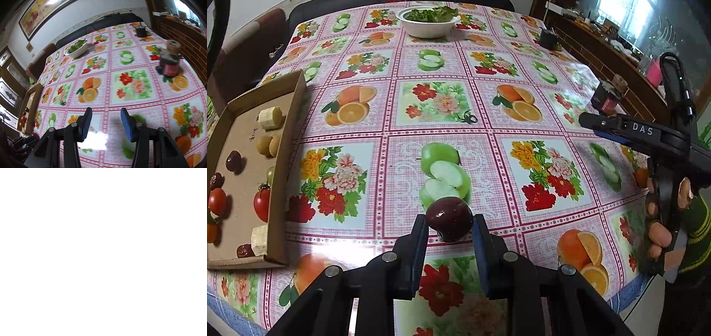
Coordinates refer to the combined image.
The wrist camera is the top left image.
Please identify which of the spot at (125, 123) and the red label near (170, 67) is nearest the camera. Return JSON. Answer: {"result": "spot at (125, 123)"}
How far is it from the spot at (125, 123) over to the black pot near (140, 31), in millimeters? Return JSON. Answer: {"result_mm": 415}
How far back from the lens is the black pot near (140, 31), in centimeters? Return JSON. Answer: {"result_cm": 29.2}
